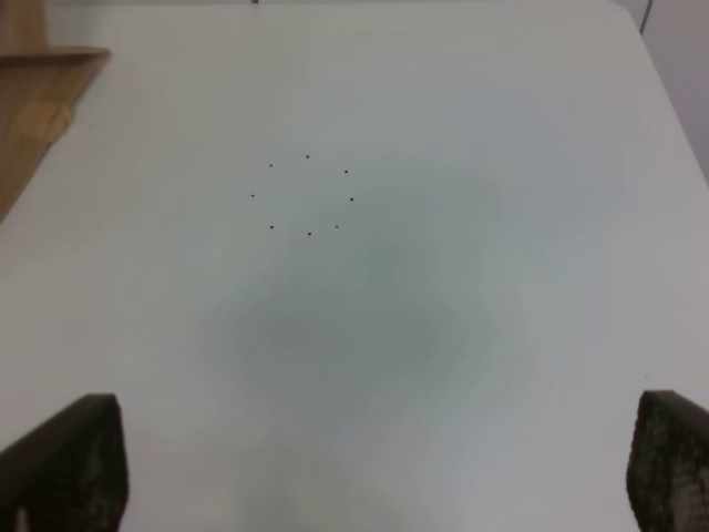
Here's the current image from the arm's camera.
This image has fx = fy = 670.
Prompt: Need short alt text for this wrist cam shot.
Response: White tabletop with a ring of small black dots

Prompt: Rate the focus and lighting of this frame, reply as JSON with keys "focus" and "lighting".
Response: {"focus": "slightly soft", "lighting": "diffuse, a bit dim"}

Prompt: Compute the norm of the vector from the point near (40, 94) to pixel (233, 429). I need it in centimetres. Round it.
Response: 36

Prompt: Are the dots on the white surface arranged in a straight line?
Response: No, they form a ring.

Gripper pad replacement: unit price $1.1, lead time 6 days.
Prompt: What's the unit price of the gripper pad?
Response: $1.1

